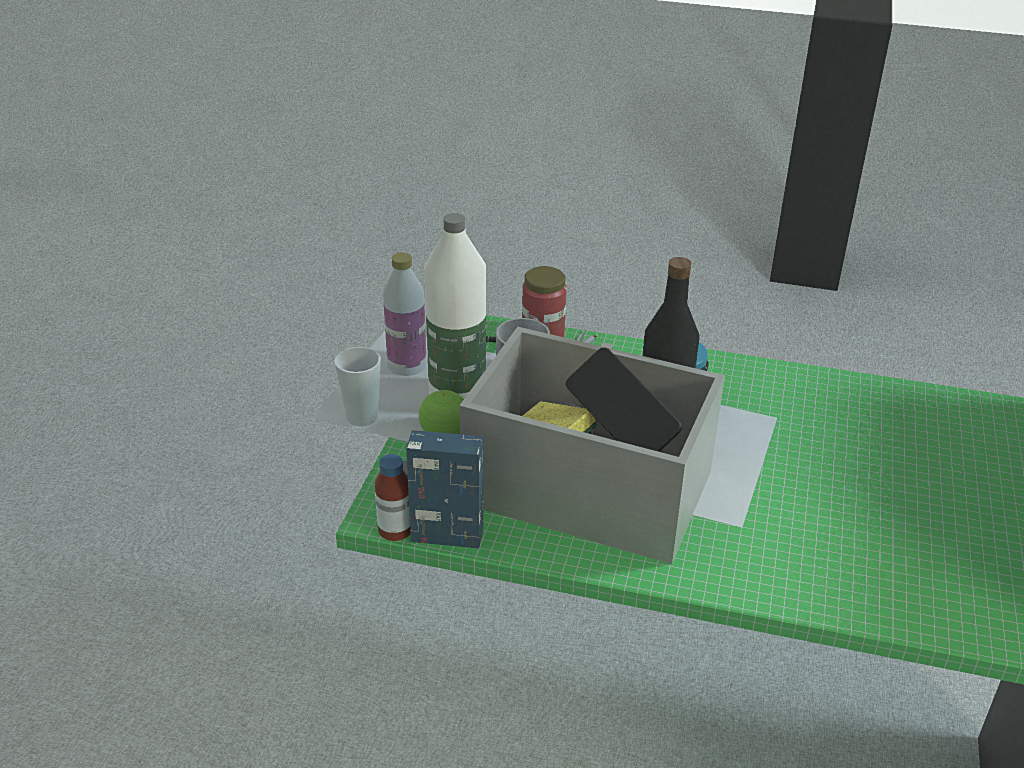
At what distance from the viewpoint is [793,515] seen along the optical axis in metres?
1.604

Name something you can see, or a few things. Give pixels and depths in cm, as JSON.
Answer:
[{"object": "cup", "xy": [359, 383], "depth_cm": 169.2}, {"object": "phone", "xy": [622, 402], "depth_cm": 153.8}]

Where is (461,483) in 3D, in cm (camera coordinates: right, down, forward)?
(-6.4, 12.6, 148.0)

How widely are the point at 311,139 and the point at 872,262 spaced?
2114 millimetres

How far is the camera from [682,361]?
160.6 cm

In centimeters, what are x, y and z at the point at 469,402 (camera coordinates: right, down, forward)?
(-5.5, 2.4, 151.9)

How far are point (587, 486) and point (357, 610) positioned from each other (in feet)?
3.879

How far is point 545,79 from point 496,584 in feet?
9.630

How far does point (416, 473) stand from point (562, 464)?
0.187 m

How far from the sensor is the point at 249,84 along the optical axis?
16.047ft

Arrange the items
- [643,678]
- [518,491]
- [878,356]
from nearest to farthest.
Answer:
[518,491], [643,678], [878,356]

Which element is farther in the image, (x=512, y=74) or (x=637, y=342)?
(x=512, y=74)

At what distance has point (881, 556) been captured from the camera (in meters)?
1.543

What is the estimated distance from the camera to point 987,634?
143.6 cm

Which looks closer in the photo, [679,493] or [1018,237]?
[679,493]

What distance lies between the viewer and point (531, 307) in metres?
1.872

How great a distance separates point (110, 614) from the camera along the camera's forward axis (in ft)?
8.297

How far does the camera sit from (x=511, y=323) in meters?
1.834
